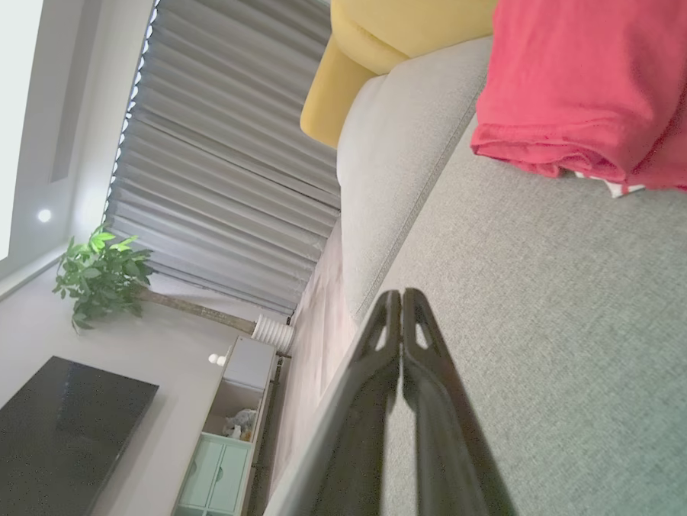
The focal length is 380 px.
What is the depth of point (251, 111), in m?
3.278
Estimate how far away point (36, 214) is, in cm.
293.0
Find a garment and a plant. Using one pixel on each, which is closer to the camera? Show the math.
Garment: at (611, 74), depth ≈ 14.7 cm
Plant: at (101, 275), depth ≈ 280.1 cm
Depths: 14.7 < 280.1
Closer to the camera: garment
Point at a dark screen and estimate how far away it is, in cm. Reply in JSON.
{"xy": [47, 440], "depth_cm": 197.9}
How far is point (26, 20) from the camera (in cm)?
213.8
